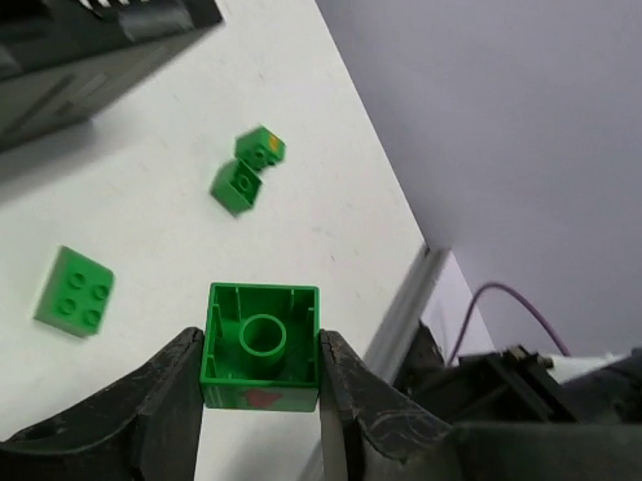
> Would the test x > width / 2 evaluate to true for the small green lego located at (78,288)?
No.
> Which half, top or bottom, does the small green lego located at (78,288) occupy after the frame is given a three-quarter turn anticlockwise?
Top.
